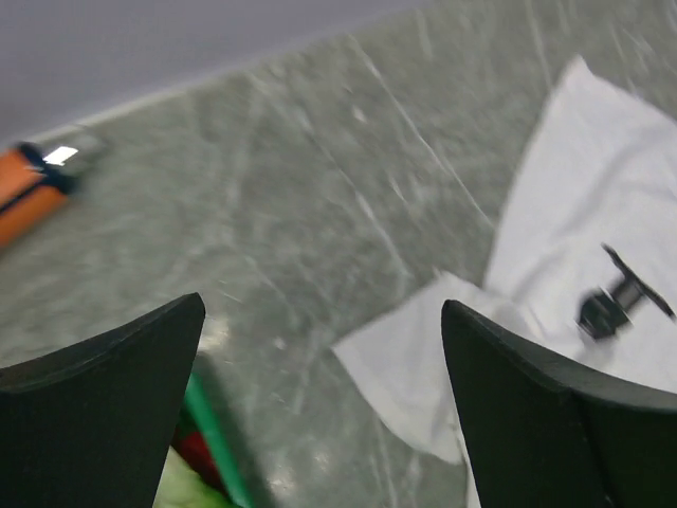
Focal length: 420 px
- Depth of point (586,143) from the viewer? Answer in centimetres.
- Looking through the camera, point (586,143) is about 48.6 centimetres away.
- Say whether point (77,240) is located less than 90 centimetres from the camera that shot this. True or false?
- true
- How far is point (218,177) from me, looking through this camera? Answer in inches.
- Point (218,177) sits 16.2 inches from the camera.
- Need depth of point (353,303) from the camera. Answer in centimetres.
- Along the camera's viewing axis, point (353,303) is 41.9 centimetres out.
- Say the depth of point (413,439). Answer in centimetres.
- From the lens, point (413,439) is about 40.0 centimetres away.
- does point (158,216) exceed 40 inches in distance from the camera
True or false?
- false
